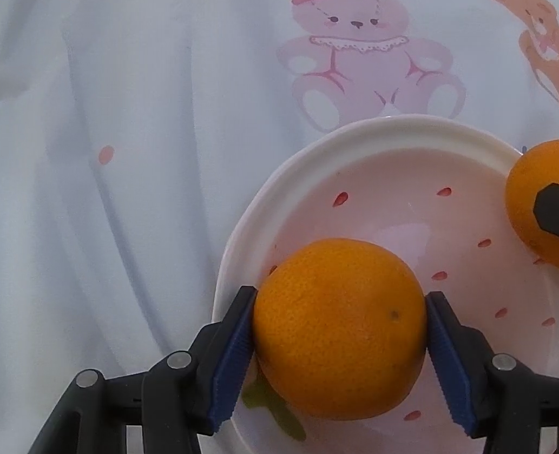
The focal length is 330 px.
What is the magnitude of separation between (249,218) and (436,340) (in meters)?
0.084

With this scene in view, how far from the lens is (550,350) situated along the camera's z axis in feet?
0.424

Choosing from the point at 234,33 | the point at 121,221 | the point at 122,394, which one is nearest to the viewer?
the point at 122,394

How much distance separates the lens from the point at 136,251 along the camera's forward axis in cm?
14.2

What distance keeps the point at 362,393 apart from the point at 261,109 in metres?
0.138

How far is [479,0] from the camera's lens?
0.600ft

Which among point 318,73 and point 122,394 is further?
point 318,73

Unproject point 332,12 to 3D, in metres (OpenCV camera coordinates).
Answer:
(0.029, -0.139, 0.182)

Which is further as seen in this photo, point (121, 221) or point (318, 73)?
point (318, 73)

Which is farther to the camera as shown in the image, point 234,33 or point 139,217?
point 234,33

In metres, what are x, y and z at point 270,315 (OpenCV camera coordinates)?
(-0.003, 0.026, 0.098)

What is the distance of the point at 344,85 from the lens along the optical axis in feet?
0.565

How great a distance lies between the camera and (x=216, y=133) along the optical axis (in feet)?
0.520

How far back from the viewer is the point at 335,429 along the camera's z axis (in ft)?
0.421

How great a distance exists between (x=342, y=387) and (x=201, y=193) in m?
0.104

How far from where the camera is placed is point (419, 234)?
15.5 centimetres

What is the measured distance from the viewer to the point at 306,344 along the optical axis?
0.089m

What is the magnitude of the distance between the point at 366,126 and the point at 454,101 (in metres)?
0.072

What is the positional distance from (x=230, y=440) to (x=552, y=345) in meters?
0.173

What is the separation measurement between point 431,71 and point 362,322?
0.163 meters

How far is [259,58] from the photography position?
17.1cm

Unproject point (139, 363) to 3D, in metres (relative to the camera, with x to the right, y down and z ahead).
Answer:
(-0.063, 0.059, 0.129)

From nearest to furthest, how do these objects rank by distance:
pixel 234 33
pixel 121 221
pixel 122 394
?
pixel 122 394 → pixel 121 221 → pixel 234 33
